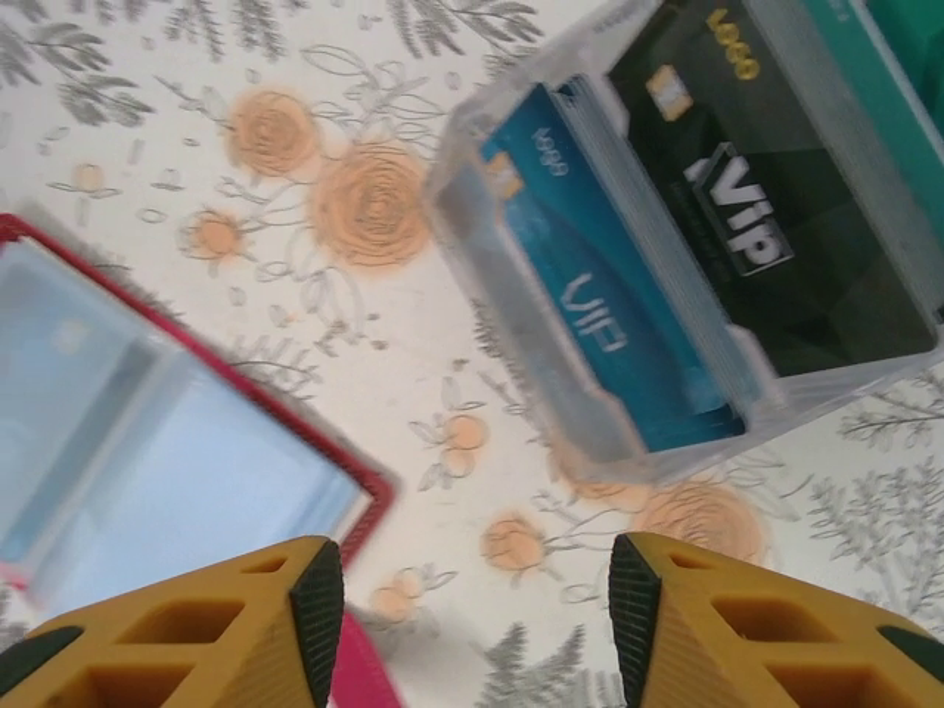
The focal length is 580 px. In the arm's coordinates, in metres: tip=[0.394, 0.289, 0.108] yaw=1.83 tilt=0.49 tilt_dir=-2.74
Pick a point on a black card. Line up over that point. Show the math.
Black card: at (769, 221)
Going straight down, the gripper lands at: (498, 467)
Gap right in the picture ≈ 0.063 m
Gap up in the picture ≈ 0.063 m
Picture right, in the arm's axes = (cos(yaw), sin(yaw)) = (cos(1.83), sin(1.83)) = (-0.256, 0.967)
Picture up, in the arm's axes = (-sin(yaw), cos(yaw)) = (-0.967, -0.256)
Move = gap right × picture right + gap up × picture up = 0.063 × (-0.256, 0.967) + 0.063 × (-0.967, -0.256) = (-0.077, 0.045) m
Goal = tip + move = (0.394, 0.289) + (-0.077, 0.045) = (0.317, 0.334) m
Length of the move = √((-0.077)² + 0.045²) = 0.089 m
Lined up to begin with (within 0.02 m)? 0.089 ≥ 0.02, so no
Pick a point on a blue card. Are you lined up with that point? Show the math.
Blue card: at (592, 295)
Going straight down, the gripper lands at: (498, 467)
Gap right in the picture ≈ 0.024 m
Gap up in the picture ≈ 0.048 m
Picture right, in the arm's axes = (cos(yaw), sin(yaw)) = (cos(1.83), sin(1.83)) = (-0.256, 0.967)
Picture up, in the arm's axes = (-sin(yaw), cos(yaw)) = (-0.967, -0.256)
Move = gap right × picture right + gap up × picture up = 0.024 × (-0.256, 0.967) + 0.048 × (-0.967, -0.256) = (-0.053, 0.011) m
Goal = tip + move = (0.394, 0.289) + (-0.053, 0.011) = (0.341, 0.300) m
Length of the move = √((-0.053)² + 0.011²) = 0.054 m
Lined up (within 0.02 m)? 0.054 ≥ 0.02, so no
